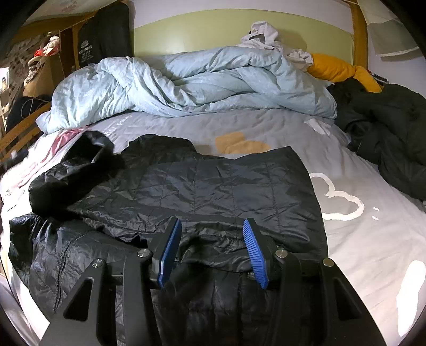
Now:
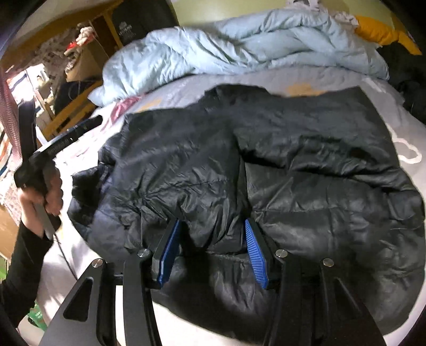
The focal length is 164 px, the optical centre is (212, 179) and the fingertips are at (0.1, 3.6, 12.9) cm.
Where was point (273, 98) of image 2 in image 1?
[191, 158]
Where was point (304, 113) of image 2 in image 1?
[216, 185]
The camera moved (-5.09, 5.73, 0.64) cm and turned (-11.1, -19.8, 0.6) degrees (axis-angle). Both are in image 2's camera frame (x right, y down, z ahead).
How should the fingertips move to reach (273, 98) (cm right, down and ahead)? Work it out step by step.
Match in image 1: (191, 158)
Lens distortion: too large to triangulate
Depth by eye: about 25.3 cm
Right of the camera: about 10.9 cm
Down from the camera: about -14.5 cm
From the fingertips = (right, down, depth) - fingertips = (10.9, -14.5, 25.3) - (0.1, 3.6, 12.9) = (10.8, -18.1, 12.4) cm
Between the fingers? no
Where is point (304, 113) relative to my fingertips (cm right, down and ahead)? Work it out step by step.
Match in image 1: (216, 185)
Lens distortion: too large to triangulate
Depth by eye: about 18.2 cm
Right of the camera: about 12.4 cm
Down from the camera: about -8.9 cm
From the fingertips = (right, down, depth) - fingertips = (12.4, -8.9, 18.2) - (0.1, 3.6, 12.9) = (12.3, -12.5, 5.3) cm
Between the fingers? no
